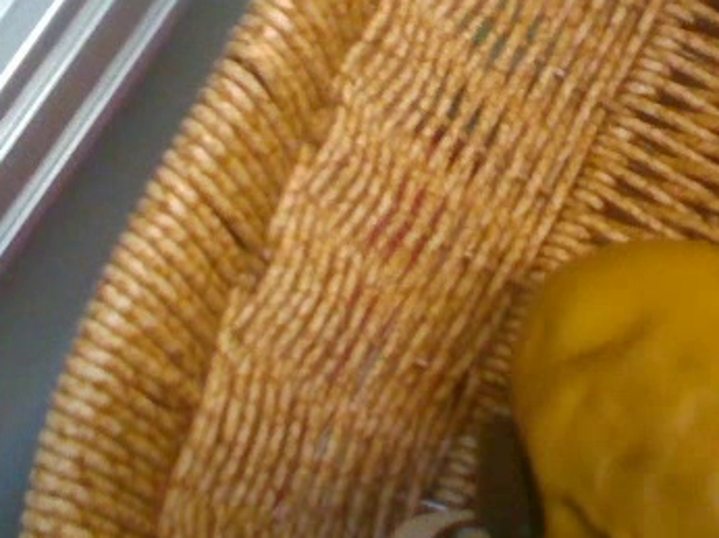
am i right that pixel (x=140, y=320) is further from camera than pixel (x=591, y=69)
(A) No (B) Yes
A
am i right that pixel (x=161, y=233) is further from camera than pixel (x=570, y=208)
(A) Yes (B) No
B
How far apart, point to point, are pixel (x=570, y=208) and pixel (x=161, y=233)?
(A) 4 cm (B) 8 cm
B
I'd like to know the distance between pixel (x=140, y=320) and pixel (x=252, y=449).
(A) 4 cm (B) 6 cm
A
